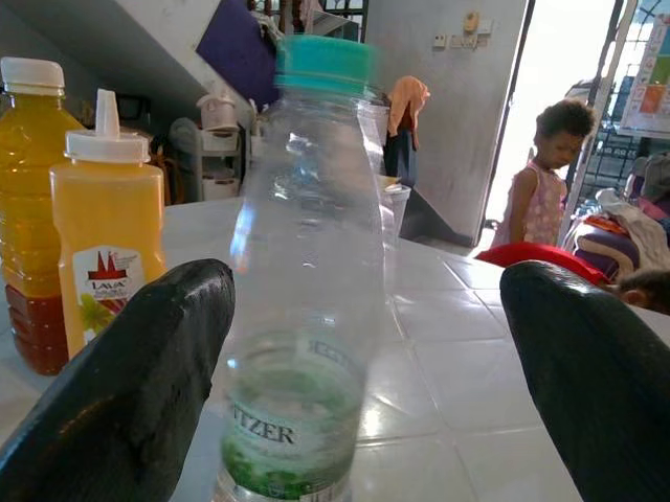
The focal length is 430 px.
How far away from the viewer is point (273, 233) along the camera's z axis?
0.133 metres

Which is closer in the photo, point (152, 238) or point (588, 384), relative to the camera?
point (588, 384)

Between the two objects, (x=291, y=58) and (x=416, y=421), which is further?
(x=416, y=421)

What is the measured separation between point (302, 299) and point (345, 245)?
23 mm

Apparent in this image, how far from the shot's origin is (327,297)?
0.465 feet

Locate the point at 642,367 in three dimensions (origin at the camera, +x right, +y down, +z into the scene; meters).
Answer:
(0.044, 0.017, 0.060)

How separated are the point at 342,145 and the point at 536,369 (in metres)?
0.084

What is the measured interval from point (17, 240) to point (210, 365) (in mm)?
229

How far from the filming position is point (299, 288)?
13.8 centimetres

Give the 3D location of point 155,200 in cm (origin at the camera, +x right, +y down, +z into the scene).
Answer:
(-9.5, -2.4, 22.5)

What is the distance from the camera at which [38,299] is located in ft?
0.858

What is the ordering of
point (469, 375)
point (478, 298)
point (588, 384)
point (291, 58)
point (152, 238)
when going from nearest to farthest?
point (588, 384)
point (291, 58)
point (152, 238)
point (469, 375)
point (478, 298)

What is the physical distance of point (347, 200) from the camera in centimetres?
13.6

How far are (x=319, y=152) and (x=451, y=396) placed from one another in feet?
0.798

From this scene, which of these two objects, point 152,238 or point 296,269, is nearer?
point 296,269

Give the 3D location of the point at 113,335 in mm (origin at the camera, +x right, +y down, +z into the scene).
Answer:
(-33, 13, 63)

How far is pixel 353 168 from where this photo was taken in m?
0.136

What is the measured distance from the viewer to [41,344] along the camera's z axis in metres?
0.272

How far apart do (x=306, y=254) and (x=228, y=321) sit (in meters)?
0.042

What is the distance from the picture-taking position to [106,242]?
0.209 meters

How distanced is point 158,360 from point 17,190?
0.790 feet

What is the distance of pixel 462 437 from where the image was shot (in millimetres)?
271

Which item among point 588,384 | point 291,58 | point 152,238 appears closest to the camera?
point 588,384
